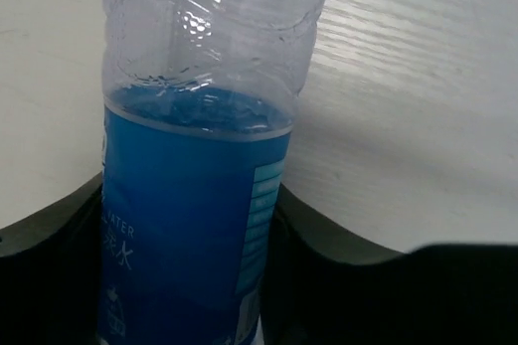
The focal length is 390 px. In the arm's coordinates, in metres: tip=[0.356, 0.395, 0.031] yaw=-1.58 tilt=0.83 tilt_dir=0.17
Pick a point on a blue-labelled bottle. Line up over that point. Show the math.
Blue-labelled bottle: pixel (196, 214)
Spot straight below the gripper: (188, 172)
Error right in the image ≈ 0.015 m
Error up in the image ≈ 0.001 m
Image right, in the arm's axes = (cos(yaw), sin(yaw)) = (cos(-1.58), sin(-1.58)) = (-0.009, -1.000)
Image up, in the arm's axes = (-sin(yaw), cos(yaw)) = (1.000, -0.009)
Move = error right × image right + error up × image up = 0.015 × (-0.009, -1.000) + 0.001 × (1.000, -0.009) = (0.001, -0.015) m
Goal = tip + move = (0.356, 0.395) + (0.001, -0.015) = (0.357, 0.380) m
Distance to move = √(0.001² + (-0.015)²) = 0.015 m
Lined up before moving (within 0.02 m)? 0.015 < 0.02, so yes
